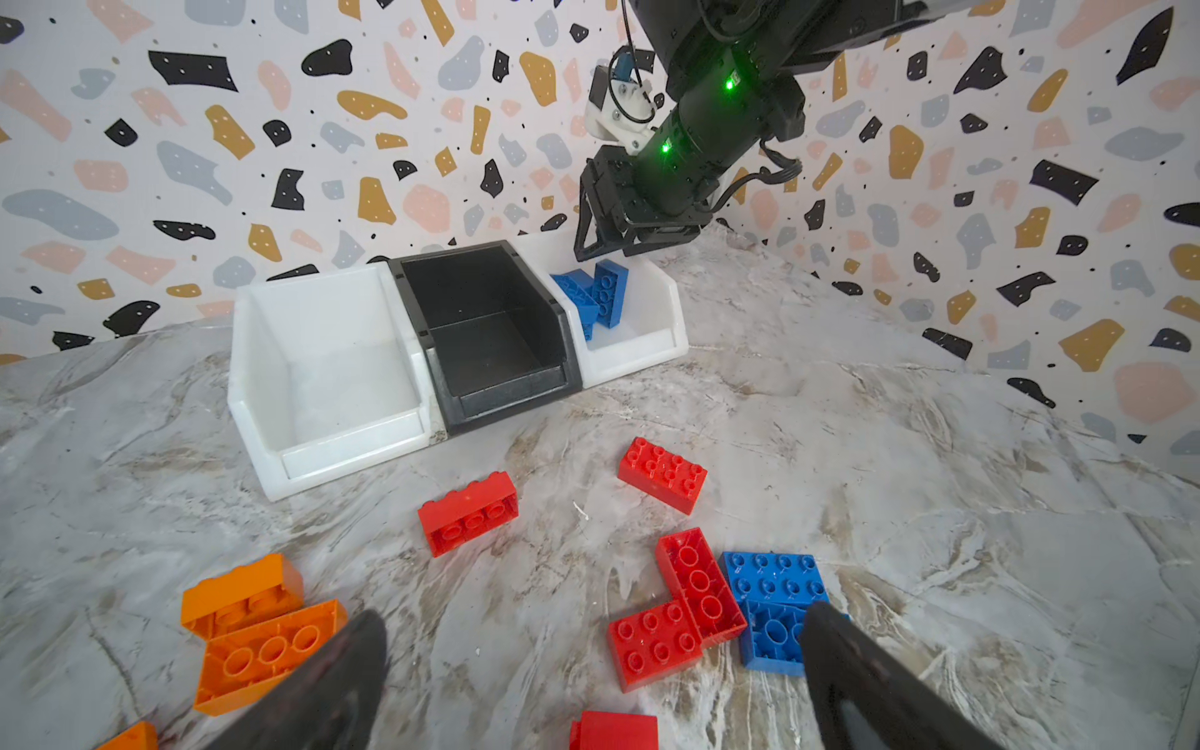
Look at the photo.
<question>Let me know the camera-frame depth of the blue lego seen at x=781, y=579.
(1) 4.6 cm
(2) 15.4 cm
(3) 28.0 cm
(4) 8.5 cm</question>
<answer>3</answer>
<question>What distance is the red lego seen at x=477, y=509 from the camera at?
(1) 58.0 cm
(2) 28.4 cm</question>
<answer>2</answer>
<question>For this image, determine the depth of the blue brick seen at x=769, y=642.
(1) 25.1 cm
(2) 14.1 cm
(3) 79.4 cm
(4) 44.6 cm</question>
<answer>1</answer>
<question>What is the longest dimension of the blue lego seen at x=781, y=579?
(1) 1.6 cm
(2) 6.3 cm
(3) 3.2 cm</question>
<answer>2</answer>
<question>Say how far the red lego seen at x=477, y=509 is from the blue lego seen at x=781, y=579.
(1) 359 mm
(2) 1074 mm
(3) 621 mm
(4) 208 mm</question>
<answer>4</answer>
